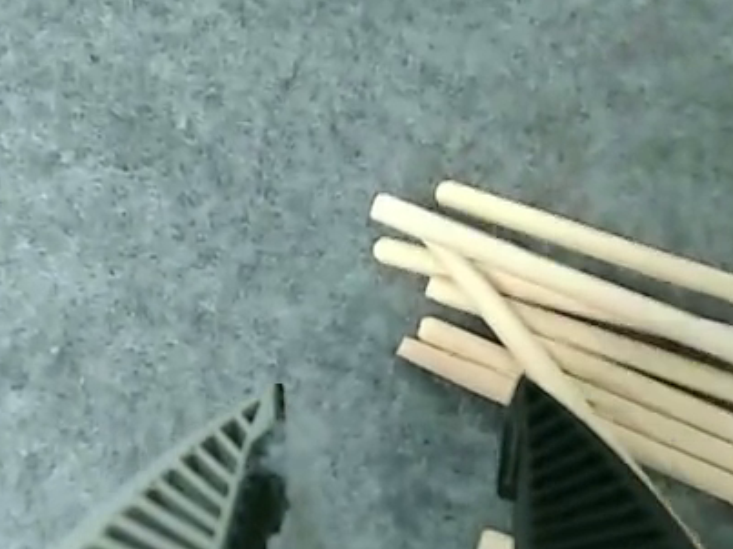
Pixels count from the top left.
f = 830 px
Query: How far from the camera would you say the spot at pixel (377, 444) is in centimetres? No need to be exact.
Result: 16 cm
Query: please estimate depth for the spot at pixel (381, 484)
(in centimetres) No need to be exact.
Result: 16 cm
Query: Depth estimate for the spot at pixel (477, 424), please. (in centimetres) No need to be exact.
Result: 16 cm
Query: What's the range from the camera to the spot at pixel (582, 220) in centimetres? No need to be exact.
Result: 16 cm
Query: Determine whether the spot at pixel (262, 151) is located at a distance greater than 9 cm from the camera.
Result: yep
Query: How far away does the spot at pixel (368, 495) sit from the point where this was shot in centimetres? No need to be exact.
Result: 16 cm
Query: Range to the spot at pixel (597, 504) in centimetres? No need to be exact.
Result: 10 cm
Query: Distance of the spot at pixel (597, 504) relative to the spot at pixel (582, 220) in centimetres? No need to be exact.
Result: 7 cm
